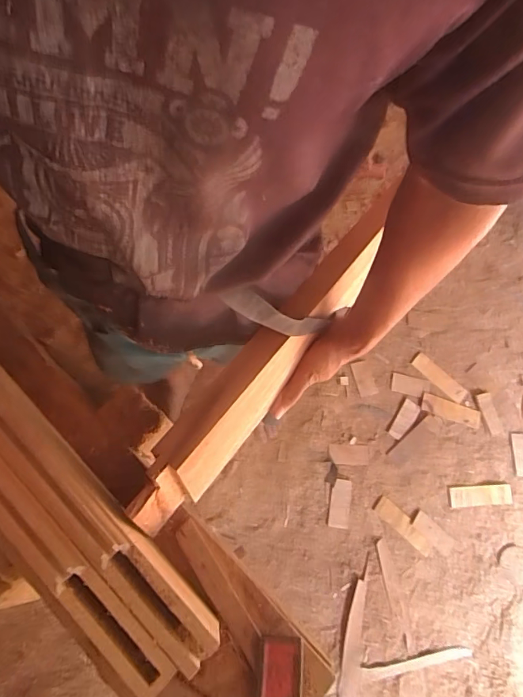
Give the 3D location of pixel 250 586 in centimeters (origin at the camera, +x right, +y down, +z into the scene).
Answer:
(-1.1, 25.6, 46.8)

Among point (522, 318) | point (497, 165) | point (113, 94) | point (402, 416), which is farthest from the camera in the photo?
point (522, 318)

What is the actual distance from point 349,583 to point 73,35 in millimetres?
1198

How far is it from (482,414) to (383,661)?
71.1 cm

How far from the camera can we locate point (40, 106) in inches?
7.73

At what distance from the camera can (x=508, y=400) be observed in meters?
1.325

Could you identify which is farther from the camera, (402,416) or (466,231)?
(402,416)

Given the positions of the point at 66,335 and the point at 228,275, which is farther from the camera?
the point at 66,335

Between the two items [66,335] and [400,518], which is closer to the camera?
[400,518]

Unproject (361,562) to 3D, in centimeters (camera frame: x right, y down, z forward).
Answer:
(25.6, 54.7, 111.3)

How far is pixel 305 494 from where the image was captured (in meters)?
1.164

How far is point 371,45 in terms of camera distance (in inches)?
6.84

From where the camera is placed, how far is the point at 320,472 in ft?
3.887

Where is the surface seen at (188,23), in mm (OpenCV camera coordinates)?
(-27, -120, 160)

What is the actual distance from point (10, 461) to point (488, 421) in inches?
50.30

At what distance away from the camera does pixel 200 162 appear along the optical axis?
21.9cm

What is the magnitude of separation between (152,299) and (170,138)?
0.581 feet

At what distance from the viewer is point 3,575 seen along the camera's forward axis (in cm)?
45.4

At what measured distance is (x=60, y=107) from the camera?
0.646ft

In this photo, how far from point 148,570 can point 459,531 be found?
1.071 meters

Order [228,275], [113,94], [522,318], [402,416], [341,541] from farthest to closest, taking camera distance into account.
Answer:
[522,318], [402,416], [341,541], [228,275], [113,94]

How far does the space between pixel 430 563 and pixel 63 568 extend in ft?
3.487

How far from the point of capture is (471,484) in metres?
1.228
